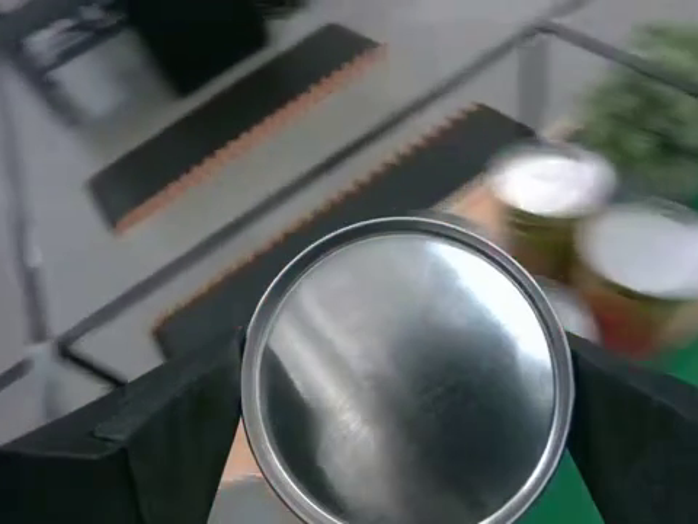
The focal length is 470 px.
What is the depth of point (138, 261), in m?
1.765
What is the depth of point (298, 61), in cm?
228.2
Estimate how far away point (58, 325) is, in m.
1.671
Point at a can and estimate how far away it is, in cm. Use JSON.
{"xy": [658, 253], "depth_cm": 25.8}
